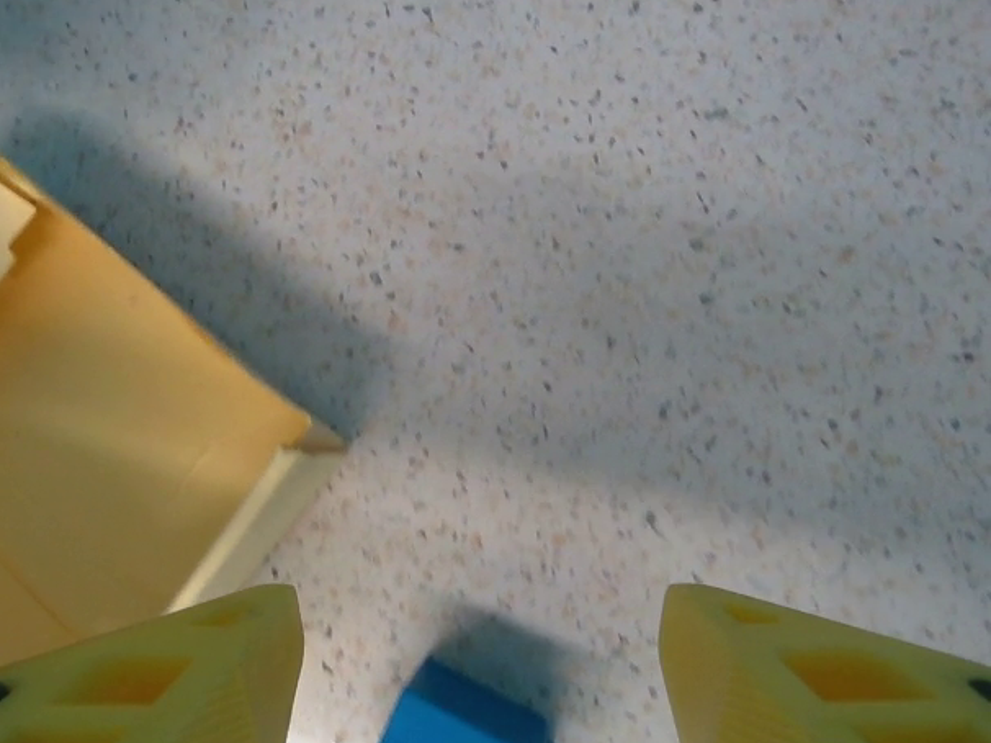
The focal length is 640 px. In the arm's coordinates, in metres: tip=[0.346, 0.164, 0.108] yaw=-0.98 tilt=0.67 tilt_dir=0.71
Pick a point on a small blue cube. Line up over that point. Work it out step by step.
Small blue cube: pixel (447, 719)
Spot straight below the gripper: (511, 561)
Offset right in the picture ≈ -0.015 m
Offset up in the picture ≈ -0.035 m
Picture right, in the arm's axes = (cos(yaw), sin(yaw)) = (cos(-0.98), sin(-0.98)) = (0.557, -0.830)
Picture up, in the arm's axes = (-sin(yaw), cos(yaw)) = (0.830, 0.557)
Move = offset right × picture right + offset up × picture up = -0.015 × (0.557, -0.830) + (-0.035) × (0.830, 0.557) = (-0.037, -0.007) m
New position = tip + move = (0.346, 0.164) + (-0.037, -0.007) = (0.309, 0.157) m
Length of the move = √((-0.037)² + (-0.007)²) = 0.038 m
Lined up already (within 0.02 m)? 0.038 ≥ 0.02, so no
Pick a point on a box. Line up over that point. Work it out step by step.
Box: pixel (128, 470)
Spot straight below the gripper: (511, 561)
Offset right in the picture ≈ -0.122 m
Offset up in the picture ≈ 0.029 m
Picture right, in the arm's axes = (cos(yaw), sin(yaw)) = (cos(-0.98), sin(-0.98)) = (0.557, -0.830)
Picture up, in the arm's axes = (-sin(yaw), cos(yaw)) = (0.830, 0.557)
Move = offset right × picture right + offset up × picture up = -0.122 × (0.557, -0.830) + 0.029 × (0.830, 0.557) = (-0.044, 0.117) m
New position = tip + move = (0.346, 0.164) + (-0.044, 0.117) = (0.302, 0.281) m
Length of the move = √((-0.044)² + 0.117²) = 0.125 m
Lined up already (within 0.02 m)? 0.125 ≥ 0.02, so no
